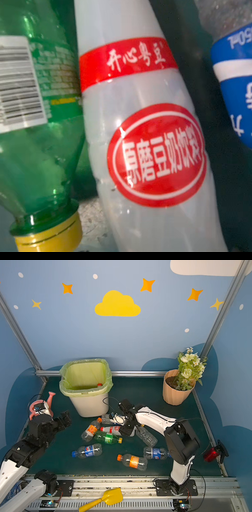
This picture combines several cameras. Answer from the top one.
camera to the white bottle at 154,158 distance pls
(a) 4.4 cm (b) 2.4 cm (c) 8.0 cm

(c)

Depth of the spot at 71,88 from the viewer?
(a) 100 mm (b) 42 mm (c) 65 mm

(a)

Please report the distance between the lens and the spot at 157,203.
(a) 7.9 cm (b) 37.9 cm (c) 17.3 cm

(a)

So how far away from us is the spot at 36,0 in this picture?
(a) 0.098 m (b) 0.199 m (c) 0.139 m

(a)

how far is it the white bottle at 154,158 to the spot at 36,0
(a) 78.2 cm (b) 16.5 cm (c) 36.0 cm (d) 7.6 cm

(d)

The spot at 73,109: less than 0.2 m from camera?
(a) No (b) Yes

(b)

